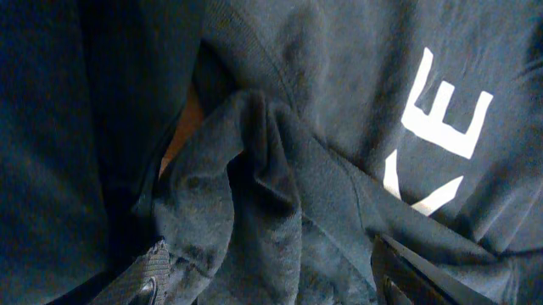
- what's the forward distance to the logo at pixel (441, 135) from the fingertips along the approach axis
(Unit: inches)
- 4.2 inches or so.
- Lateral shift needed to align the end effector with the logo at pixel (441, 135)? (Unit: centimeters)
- I'd say 11.9 centimeters to the right.
